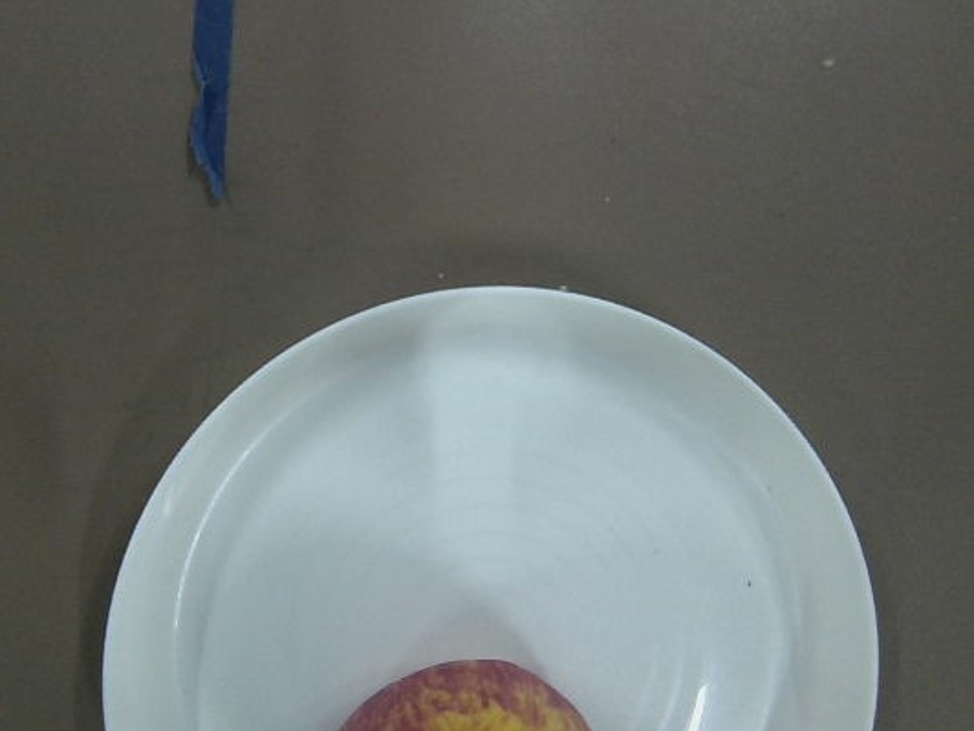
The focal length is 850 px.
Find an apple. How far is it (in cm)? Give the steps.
Position in the image: (467, 726)
Endpoints: (348, 719), (583, 719)
Apparent size = 583 − 348 = 235 px
Physical size ≈ 5.3 cm
Depth = focal length × physical size / apparent size = 850 × 5.3 / 235 = 19.2 cm
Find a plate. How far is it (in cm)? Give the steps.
Position in the image: (535, 449)
Endpoints: (134, 532), (855, 532)
Apparent size = 855 − 134 = 721 px
Physical size ≈ 16.9 cm
Depth = focal length × physical size / apparent size = 850 × 16.9 / 721 = 19.9 cm
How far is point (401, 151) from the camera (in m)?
0.206
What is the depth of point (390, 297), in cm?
20.7
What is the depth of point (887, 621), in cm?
21.7
